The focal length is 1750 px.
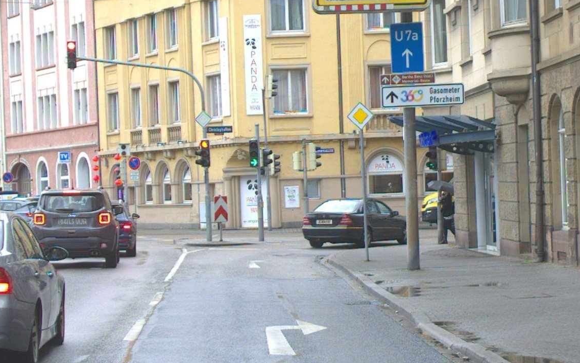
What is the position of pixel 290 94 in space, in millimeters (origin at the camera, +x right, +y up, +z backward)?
(19, 3543, -72376)

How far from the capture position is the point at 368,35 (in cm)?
7194

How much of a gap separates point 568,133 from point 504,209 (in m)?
9.57

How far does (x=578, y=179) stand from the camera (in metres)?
30.8

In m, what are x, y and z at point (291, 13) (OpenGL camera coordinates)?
(0.07, 6.92, -72.46)

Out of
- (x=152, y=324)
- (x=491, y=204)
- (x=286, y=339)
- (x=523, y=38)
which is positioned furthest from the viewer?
(x=491, y=204)

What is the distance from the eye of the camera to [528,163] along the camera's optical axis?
115 ft

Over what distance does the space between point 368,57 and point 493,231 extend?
3122 cm

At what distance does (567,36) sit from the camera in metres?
30.3

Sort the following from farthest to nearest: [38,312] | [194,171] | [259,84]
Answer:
[194,171]
[259,84]
[38,312]

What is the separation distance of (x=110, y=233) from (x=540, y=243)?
342 inches

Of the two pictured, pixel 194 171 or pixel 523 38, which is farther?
pixel 194 171

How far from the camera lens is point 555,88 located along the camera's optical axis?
31.4 metres

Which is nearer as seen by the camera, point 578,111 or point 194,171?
point 578,111

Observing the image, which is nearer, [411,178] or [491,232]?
[491,232]

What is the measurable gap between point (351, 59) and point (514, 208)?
1387 inches

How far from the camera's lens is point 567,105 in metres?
30.8

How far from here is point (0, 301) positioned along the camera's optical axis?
543 inches

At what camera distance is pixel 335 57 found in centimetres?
7210

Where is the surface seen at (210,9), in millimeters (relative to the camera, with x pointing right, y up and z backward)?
(-3448, 7378, -75755)

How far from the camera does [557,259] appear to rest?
103 ft

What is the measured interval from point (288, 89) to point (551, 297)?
44.3 metres

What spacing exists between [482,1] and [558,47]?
10630 millimetres
